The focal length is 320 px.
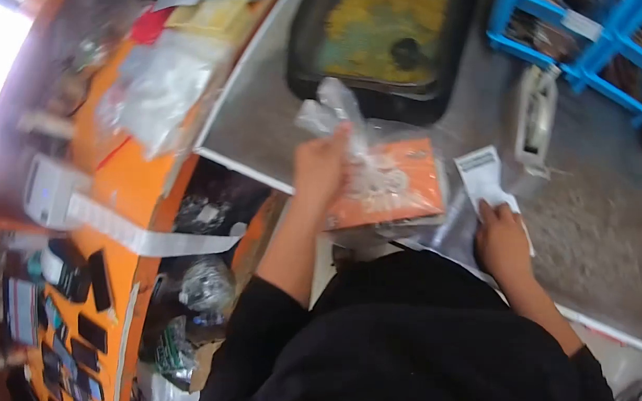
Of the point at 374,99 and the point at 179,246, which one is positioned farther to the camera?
the point at 179,246

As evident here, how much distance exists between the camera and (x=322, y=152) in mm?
397

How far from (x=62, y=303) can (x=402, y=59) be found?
114.3 centimetres

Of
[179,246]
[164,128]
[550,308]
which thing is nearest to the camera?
[550,308]

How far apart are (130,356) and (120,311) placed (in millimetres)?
143

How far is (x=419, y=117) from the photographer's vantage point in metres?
0.54

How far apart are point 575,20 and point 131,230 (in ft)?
3.26

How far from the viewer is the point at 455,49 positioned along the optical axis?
0.55 meters

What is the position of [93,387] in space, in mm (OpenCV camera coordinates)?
(-715, 548, 677)

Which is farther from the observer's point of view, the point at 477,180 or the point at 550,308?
the point at 477,180

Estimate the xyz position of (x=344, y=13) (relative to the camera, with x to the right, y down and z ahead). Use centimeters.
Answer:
(4.0, -38.2, 57.7)

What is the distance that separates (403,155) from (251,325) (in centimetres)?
29.7

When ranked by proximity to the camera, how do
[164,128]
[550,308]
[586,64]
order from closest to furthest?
[550,308] < [586,64] < [164,128]

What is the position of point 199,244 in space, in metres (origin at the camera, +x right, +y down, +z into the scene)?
(-0.369, 0.130, 0.925)

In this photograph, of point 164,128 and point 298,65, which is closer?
point 298,65

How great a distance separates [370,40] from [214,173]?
87.1 centimetres

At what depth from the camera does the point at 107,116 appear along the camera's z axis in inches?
29.21

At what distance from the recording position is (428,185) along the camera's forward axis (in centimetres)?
43.4

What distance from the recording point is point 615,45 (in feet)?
1.05

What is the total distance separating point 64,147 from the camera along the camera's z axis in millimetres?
775

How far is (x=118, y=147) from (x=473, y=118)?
853 millimetres

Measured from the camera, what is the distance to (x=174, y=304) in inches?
48.75

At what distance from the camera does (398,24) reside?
559 millimetres
